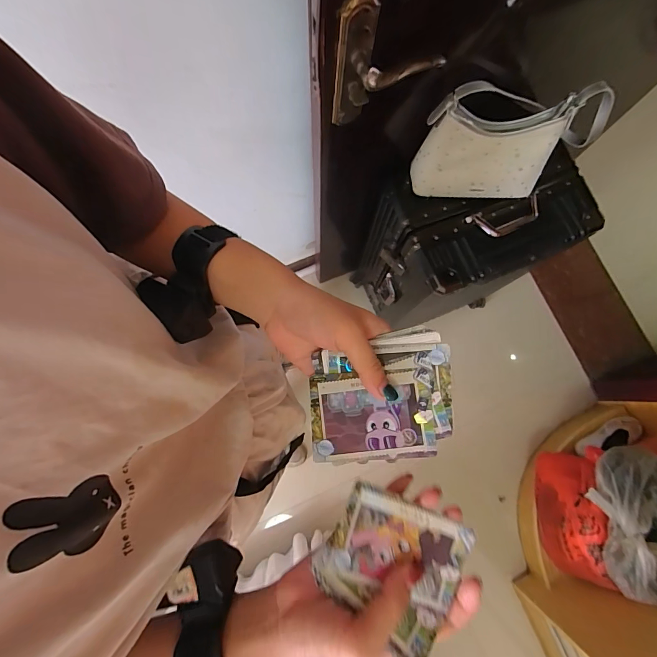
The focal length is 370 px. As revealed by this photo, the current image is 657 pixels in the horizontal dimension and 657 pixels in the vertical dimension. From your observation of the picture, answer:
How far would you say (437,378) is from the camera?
259 millimetres

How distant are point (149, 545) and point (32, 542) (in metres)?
0.07

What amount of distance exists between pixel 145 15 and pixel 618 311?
1.41m

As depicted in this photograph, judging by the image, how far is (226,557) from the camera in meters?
0.27

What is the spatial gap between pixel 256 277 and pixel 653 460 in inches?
43.29

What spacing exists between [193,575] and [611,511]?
1010mm

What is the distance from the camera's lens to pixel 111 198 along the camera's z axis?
25.8 centimetres

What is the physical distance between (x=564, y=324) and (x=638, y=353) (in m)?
0.22

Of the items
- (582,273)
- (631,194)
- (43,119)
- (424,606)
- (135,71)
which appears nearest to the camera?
(43,119)

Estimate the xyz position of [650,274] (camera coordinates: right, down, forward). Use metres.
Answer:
(1.359, -0.230, 1.550)

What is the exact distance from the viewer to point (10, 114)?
0.19m

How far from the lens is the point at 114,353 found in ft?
0.65

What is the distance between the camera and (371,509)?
252mm

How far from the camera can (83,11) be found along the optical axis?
415mm

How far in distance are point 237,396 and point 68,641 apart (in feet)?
0.63

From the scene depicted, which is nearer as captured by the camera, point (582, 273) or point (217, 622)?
point (217, 622)

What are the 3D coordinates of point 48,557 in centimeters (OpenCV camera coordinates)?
(-12.7, 10.4, 16.7)

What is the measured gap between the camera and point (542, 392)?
1.28 meters

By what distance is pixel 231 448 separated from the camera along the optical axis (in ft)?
1.00

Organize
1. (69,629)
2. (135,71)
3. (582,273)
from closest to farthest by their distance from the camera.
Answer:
(69,629) < (135,71) < (582,273)

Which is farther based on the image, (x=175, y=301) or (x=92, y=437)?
(x=175, y=301)

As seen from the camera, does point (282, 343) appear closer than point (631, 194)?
Yes

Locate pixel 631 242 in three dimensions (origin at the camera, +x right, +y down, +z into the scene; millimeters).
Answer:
(1326, -375, 1609)
